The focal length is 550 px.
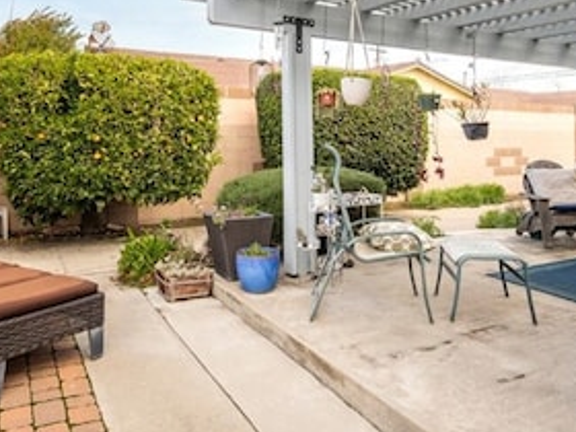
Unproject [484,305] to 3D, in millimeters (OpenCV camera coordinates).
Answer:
(1557, 676, 4412)

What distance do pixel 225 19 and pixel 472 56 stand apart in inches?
131

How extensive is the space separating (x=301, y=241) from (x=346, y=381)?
2.25 metres

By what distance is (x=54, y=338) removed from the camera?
3.45 meters

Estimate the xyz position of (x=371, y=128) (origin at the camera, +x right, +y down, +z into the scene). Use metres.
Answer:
(1.50, -1.60, 9.59)

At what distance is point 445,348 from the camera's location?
3.52 m

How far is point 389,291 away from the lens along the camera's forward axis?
4.81 m

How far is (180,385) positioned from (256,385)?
0.44 m

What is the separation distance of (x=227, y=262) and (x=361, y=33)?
8.33 ft

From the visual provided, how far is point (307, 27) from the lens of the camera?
200 inches

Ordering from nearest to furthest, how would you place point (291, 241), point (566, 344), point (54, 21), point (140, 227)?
point (566, 344) → point (291, 241) → point (140, 227) → point (54, 21)

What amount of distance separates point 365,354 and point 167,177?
4881 millimetres

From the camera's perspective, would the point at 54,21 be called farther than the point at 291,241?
Yes

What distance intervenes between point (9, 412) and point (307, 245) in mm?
2808

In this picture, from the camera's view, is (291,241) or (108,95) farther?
(108,95)

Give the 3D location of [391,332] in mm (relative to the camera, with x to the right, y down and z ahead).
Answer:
(705, 751, 3811)

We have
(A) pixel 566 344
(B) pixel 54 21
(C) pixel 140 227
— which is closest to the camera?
(A) pixel 566 344

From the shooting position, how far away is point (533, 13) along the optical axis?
5.60m

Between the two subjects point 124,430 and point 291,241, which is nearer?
point 124,430

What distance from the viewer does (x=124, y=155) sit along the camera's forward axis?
7.21 meters

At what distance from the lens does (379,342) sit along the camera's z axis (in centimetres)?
363

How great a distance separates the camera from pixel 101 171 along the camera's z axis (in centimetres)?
714

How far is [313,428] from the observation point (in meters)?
2.86
